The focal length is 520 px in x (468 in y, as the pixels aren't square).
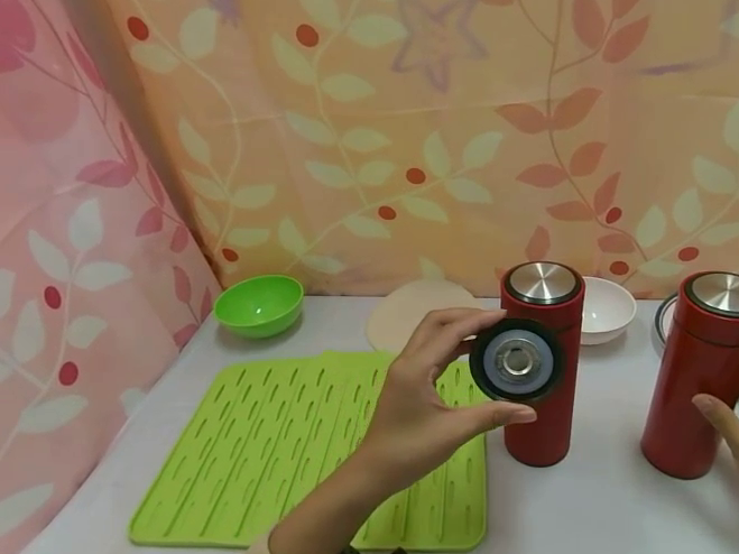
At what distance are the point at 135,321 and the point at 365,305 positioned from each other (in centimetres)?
27.1

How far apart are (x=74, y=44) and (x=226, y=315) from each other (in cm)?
37.5

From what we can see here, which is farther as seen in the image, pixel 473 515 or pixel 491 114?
pixel 491 114

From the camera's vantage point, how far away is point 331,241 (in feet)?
2.380

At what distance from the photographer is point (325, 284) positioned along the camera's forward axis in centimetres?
78.9

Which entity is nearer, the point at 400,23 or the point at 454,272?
the point at 400,23

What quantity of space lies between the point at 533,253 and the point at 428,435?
405mm

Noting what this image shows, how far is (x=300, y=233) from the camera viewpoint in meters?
0.720

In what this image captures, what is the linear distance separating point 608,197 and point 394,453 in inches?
17.24

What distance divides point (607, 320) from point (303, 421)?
1.318 feet

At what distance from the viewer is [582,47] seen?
0.483 m

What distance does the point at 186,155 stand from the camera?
25.90 inches

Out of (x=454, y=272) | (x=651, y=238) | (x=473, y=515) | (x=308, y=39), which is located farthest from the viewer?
(x=454, y=272)

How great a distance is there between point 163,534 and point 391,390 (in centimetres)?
32.4

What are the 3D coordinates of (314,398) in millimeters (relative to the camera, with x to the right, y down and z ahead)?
(-59, 151, 617)

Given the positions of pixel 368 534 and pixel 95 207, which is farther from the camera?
pixel 95 207

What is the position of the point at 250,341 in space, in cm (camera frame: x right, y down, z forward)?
(-14.9, 9.1, 70.9)

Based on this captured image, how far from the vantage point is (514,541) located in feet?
1.451

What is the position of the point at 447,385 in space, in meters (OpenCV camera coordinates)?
(0.058, 0.089, 0.386)

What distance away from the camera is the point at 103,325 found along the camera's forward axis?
593 millimetres

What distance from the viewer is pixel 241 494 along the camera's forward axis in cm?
53.0

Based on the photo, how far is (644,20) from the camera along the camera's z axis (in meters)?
0.454

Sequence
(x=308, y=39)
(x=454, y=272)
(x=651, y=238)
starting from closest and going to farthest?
(x=308, y=39) < (x=651, y=238) < (x=454, y=272)
